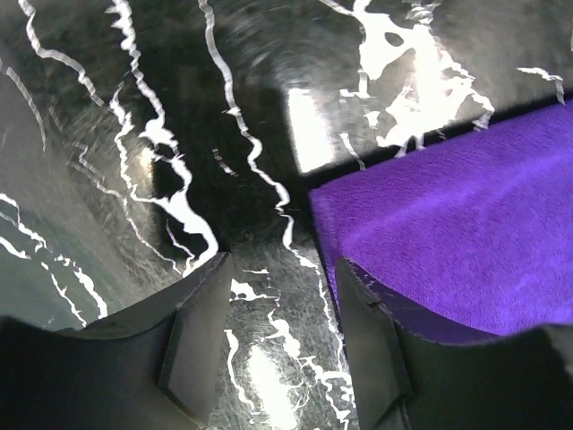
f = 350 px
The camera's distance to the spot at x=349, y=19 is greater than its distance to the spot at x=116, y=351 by 7.4 cm.
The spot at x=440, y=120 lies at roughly 14.5 cm from the camera.
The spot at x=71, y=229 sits 13.5 cm from the camera.
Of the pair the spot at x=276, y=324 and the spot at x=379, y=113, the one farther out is the spot at x=276, y=324.
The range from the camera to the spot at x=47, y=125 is 11.9 cm.
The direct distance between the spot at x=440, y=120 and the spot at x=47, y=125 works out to 14.9 cm.
